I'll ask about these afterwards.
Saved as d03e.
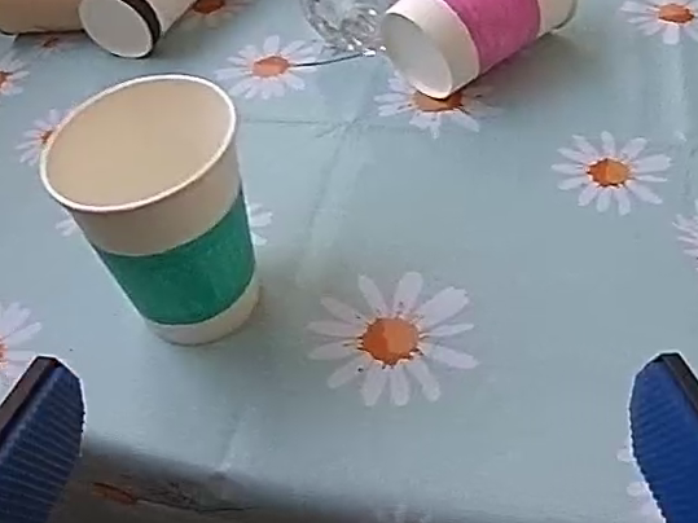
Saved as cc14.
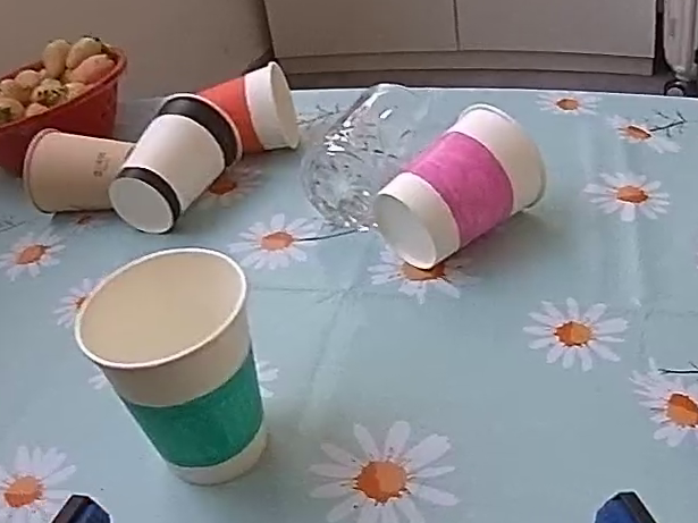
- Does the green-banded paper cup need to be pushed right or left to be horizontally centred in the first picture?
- right
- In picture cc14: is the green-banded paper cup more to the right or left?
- left
